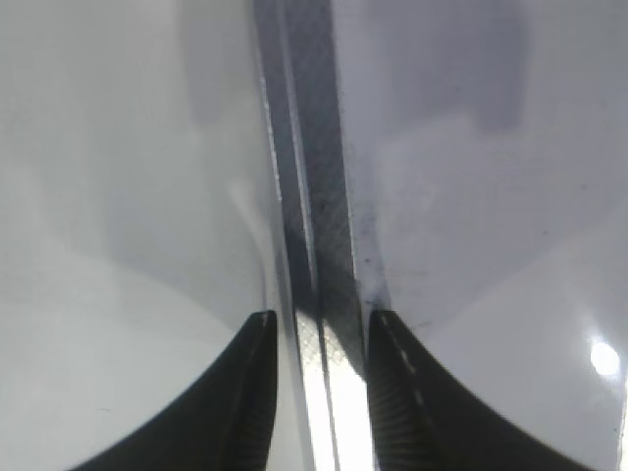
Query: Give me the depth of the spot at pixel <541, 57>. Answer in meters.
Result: 0.115
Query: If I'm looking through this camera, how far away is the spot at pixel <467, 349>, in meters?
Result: 0.133
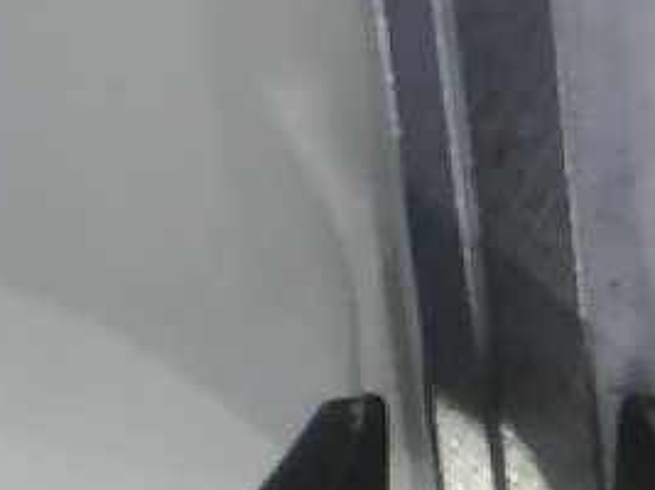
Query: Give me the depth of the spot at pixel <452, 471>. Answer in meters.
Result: 0.127
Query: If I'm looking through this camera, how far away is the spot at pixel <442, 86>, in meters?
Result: 0.113
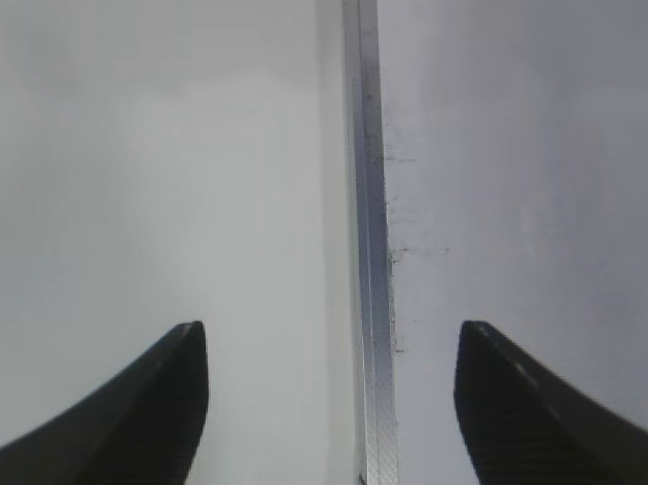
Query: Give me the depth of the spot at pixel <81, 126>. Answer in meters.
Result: 0.262
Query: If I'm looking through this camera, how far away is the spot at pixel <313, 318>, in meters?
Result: 0.271
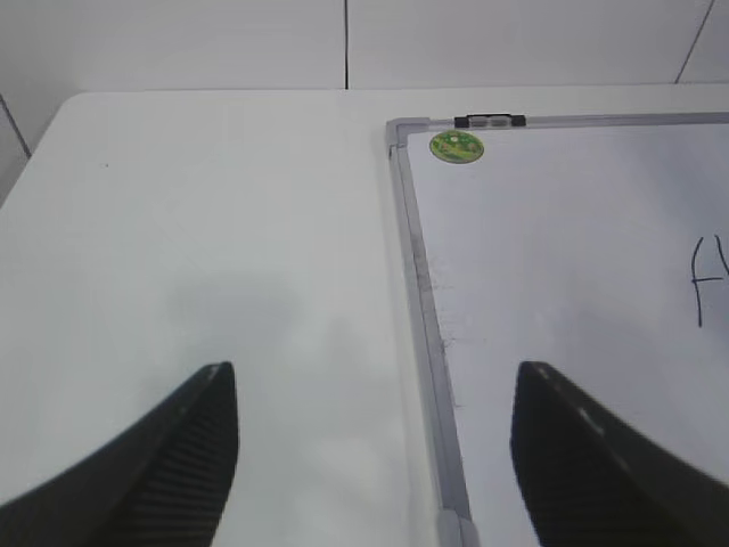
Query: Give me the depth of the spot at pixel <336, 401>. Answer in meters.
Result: 0.380
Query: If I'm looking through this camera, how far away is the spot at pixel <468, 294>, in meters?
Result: 0.434
